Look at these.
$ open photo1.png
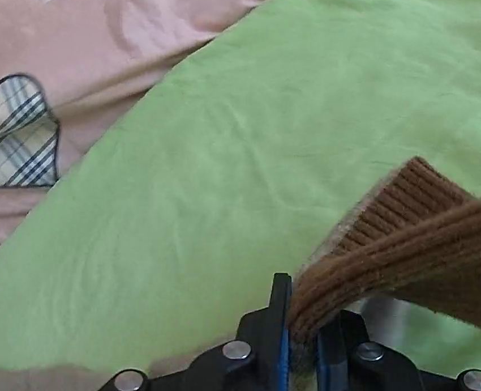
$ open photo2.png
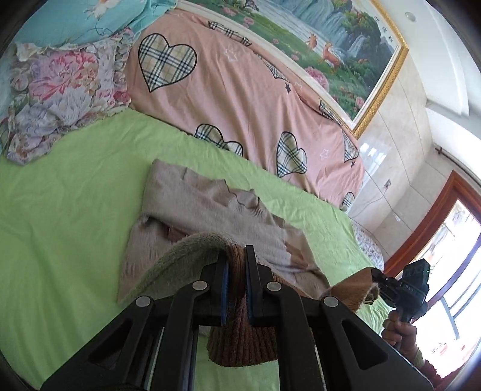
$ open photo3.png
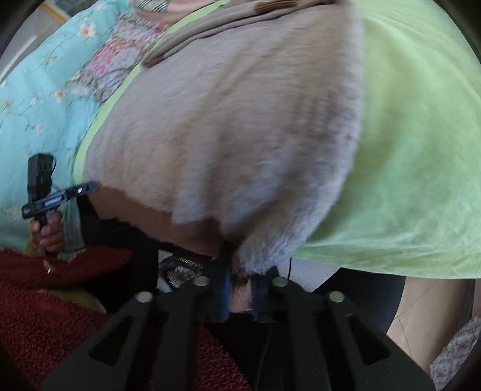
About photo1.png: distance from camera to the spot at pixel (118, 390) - 6.9 cm
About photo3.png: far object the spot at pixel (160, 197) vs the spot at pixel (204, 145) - the spot at pixel (160, 197)
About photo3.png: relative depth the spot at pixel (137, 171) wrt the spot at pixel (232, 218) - 4.9 cm
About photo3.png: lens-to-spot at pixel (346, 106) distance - 6.6 cm
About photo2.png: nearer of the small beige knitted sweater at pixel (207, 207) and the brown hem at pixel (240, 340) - the brown hem
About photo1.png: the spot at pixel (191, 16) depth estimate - 35.0 cm
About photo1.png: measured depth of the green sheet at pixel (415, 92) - 21.4 cm
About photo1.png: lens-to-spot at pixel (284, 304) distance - 10.1 cm
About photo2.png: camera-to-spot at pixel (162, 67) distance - 42.7 cm
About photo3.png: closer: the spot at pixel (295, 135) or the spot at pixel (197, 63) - the spot at pixel (295, 135)
